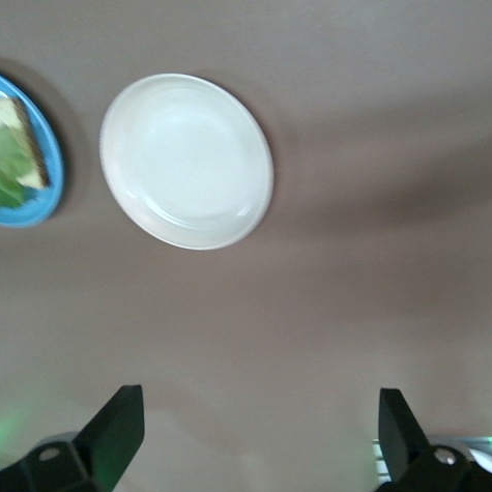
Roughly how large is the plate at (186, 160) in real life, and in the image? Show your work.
Real size ≈ 19.9 cm
Edge pixels: (186, 76), (186, 248)
Apparent size = 248 - 76 = 172 px
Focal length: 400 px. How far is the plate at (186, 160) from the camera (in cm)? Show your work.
Depth = focal length * real size / apparent size = 400 * 19.9 / 172 = 46.3 cm
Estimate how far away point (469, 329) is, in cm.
50.8
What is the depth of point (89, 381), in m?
0.685
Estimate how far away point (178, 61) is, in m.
0.420
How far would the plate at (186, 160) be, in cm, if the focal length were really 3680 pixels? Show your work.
Depth = focal length * real size / apparent size = 3680 * 19.9 / 172 = 425.8 cm
